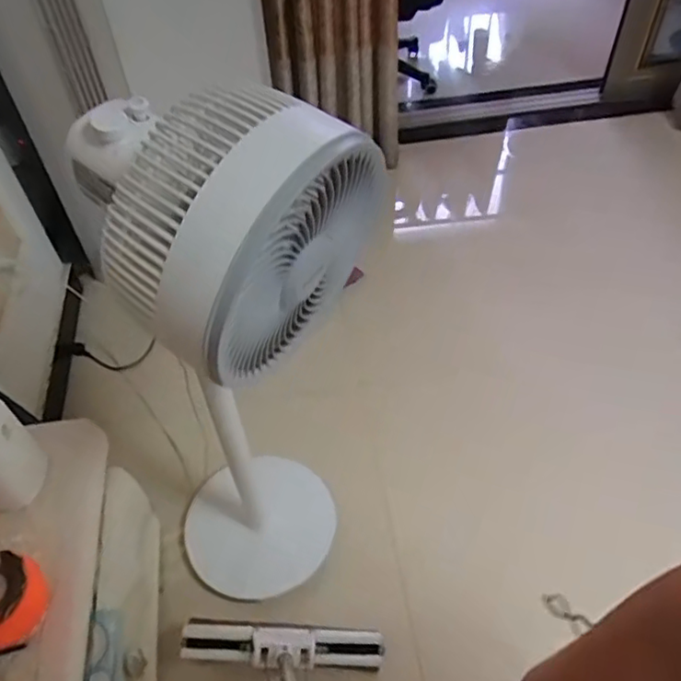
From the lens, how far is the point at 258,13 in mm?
1453

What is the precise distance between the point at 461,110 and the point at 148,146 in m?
2.03

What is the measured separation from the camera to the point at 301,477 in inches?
52.24

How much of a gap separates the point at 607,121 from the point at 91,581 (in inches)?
90.16

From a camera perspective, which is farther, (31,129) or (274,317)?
(31,129)

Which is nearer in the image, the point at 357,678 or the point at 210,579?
the point at 357,678

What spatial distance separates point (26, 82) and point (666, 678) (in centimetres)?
146.6

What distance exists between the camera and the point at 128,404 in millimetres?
1435

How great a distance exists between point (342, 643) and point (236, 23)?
137.8 cm

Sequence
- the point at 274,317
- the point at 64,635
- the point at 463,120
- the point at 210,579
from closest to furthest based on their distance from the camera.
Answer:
the point at 274,317
the point at 64,635
the point at 210,579
the point at 463,120

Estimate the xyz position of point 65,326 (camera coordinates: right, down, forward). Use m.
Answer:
(-0.700, -0.036, 1.583)

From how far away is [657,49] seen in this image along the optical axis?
245.0cm

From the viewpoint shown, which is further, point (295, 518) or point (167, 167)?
point (295, 518)

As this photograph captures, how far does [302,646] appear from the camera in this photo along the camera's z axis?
1.03m

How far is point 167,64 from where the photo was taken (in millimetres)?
1656

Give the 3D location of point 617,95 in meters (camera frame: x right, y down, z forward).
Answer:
(1.128, -0.997, 2.526)

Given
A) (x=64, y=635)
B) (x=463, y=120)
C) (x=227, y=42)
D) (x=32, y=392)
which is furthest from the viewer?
(x=463, y=120)

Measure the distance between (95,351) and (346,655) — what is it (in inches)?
39.12

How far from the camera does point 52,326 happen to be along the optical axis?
1.50 meters

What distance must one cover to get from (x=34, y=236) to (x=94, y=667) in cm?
107.7

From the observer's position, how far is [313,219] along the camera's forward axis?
505 millimetres

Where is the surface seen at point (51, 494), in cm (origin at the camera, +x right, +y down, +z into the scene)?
(-40.4, 21.5, 86.6)

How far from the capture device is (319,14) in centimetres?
166.1
